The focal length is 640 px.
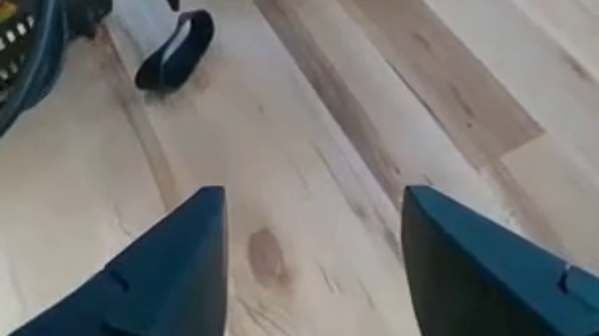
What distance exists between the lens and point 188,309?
0.072 metres

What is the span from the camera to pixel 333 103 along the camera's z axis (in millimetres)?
346

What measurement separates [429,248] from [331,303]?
0.671 feet

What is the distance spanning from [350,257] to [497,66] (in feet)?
0.448

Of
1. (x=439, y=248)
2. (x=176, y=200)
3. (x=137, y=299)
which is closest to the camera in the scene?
(x=137, y=299)

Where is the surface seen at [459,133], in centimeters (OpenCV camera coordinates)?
(8.1, -1.8, 33.1)

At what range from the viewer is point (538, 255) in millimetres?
81

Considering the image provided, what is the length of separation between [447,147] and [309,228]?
0.082 m

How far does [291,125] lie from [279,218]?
2.12 inches

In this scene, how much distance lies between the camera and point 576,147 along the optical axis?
0.322 metres

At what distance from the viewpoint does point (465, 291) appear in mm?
83

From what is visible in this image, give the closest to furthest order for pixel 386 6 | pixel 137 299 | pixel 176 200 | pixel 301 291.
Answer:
pixel 137 299, pixel 301 291, pixel 176 200, pixel 386 6

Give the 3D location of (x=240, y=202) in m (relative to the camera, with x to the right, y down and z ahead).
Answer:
(-0.030, 0.017, 0.321)

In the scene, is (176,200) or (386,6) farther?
(386,6)

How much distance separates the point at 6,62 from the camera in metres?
0.346

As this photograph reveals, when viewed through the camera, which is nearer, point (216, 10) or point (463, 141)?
point (463, 141)

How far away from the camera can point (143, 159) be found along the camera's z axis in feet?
1.108

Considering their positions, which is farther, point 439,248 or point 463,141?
point 463,141

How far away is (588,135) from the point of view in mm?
325

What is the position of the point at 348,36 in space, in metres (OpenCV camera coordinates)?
(0.029, -0.077, 0.369)

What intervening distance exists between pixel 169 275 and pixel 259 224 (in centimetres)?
24.2

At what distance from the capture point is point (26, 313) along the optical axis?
299 mm

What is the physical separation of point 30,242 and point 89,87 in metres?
0.096
